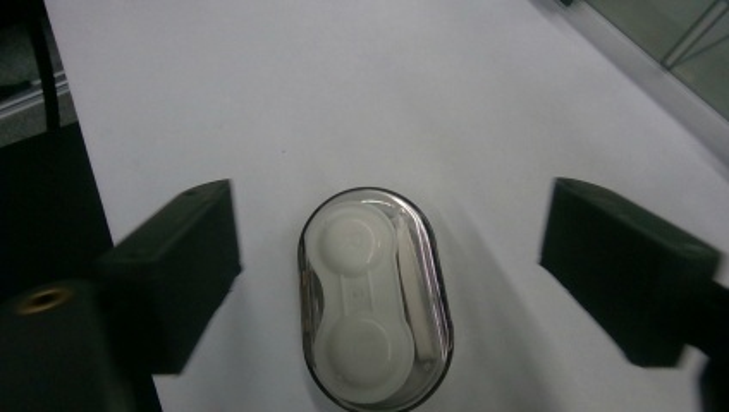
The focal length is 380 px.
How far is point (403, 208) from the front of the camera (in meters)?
0.11

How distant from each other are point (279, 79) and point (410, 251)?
9.4cm

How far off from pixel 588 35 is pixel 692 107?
49mm

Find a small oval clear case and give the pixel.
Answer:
(373, 301)

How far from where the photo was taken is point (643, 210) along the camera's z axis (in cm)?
7.4

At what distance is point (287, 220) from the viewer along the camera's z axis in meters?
0.13

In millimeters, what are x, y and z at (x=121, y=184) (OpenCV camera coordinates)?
(-92, -8, 140)

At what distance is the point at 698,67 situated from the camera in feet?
0.45

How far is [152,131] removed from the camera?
0.15 metres

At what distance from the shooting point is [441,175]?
5.33 inches

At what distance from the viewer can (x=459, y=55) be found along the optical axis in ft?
0.52

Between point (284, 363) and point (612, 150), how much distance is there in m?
0.14

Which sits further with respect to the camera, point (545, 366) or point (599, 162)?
point (599, 162)

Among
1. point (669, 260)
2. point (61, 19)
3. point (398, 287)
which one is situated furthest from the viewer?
point (61, 19)

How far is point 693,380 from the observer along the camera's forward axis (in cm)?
10.6

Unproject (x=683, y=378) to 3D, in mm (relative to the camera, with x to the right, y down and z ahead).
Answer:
(92, 50, 107)

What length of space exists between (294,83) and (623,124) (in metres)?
0.13

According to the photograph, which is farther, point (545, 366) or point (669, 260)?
point (545, 366)
